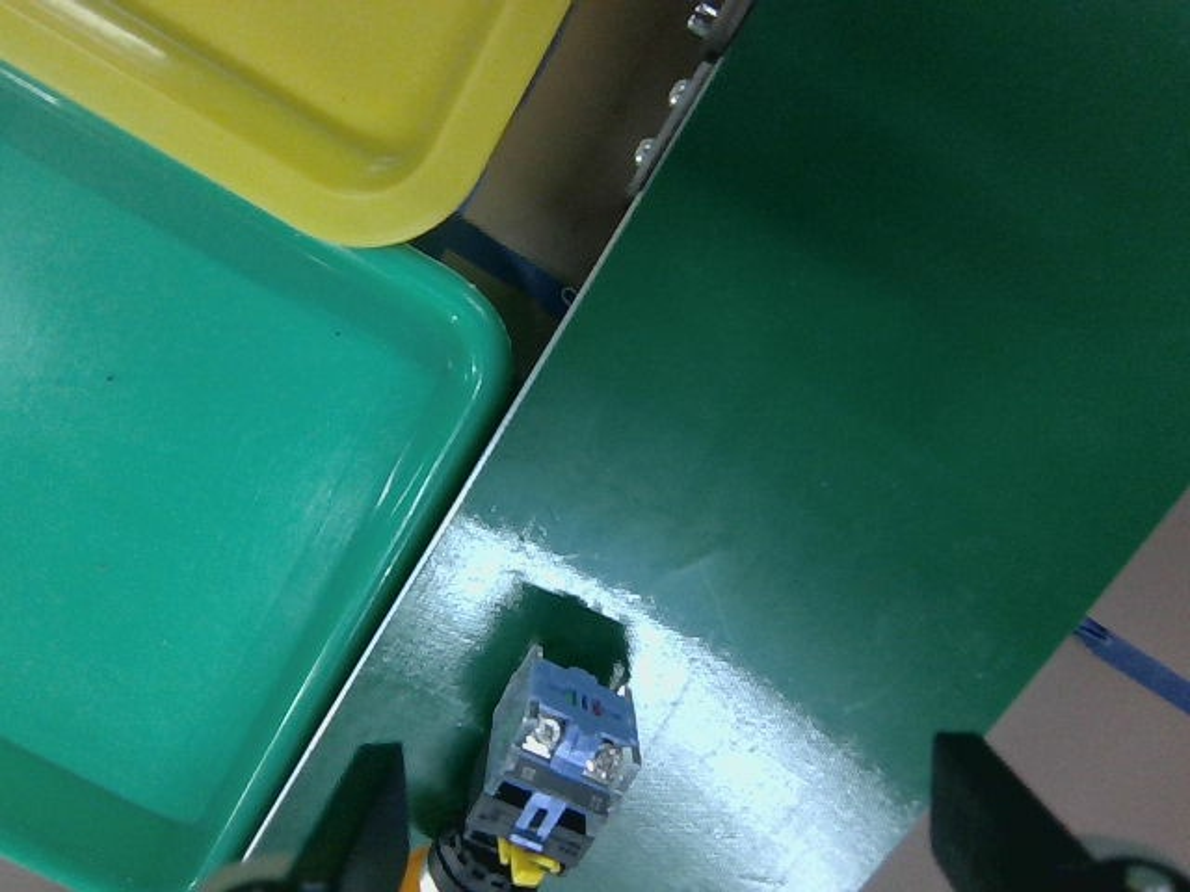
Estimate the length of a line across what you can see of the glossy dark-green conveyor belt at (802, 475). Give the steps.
Actual size ≈ 14.7 cm
Endpoints: (563, 331), (1065, 633)
Size in pixels = sqrt((1065 - 563)^2 + (633 - 331)^2) = 586 px
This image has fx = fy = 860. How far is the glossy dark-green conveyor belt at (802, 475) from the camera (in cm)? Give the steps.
Distance = focal length * actual size / size in pixels = 860 * 14.7 / 586 = 21.6 cm
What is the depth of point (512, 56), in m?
0.224
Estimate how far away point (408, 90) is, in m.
0.251
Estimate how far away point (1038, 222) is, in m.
0.193
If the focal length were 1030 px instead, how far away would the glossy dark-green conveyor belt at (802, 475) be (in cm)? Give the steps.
Distance = focal length * actual size / size in pixels = 1030 * 14.7 / 586 = 25.8 cm
